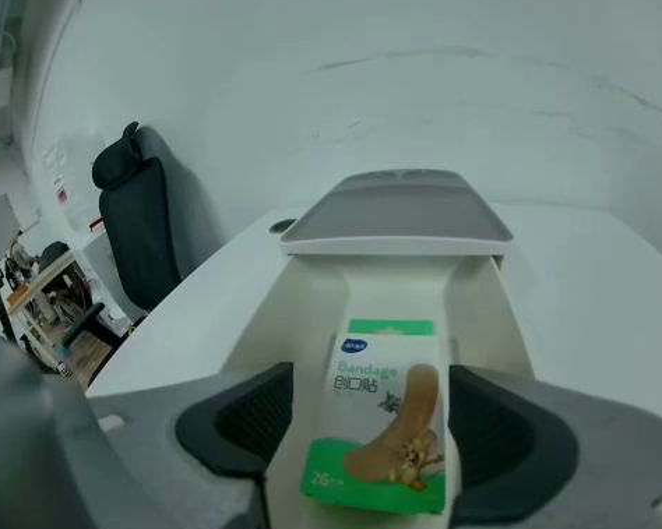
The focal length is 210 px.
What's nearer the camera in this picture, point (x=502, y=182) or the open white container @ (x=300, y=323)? open white container @ (x=300, y=323)
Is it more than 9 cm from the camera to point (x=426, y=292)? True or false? True.
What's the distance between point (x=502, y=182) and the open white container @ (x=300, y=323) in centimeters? 48.7
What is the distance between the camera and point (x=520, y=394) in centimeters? 4.3
